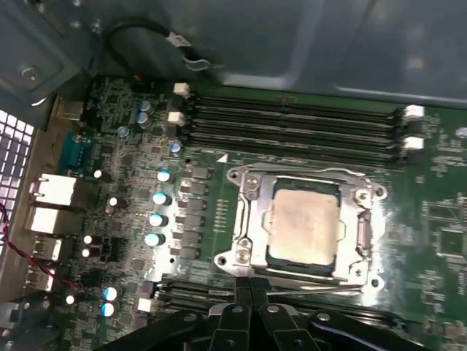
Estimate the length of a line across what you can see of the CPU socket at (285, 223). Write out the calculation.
Actual size ≈ 8.5 cm
Edges: (235, 216), (370, 236)
Size in the image = √((370 − 235)² + (236 − 216)²) = 136 px
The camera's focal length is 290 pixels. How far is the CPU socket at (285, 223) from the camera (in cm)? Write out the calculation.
Distance from the camera = focal length × actual size ÷ size in the image = 290 × 8.5 ÷ 136 = 18.1 cm
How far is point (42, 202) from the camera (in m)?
0.171
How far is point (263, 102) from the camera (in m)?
0.201
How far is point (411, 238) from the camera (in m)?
0.181
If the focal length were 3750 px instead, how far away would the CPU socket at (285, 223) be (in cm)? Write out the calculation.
Distance from the camera = focal length × actual size ÷ size in the image = 3750 × 8.5 ÷ 136 = 234.4 cm
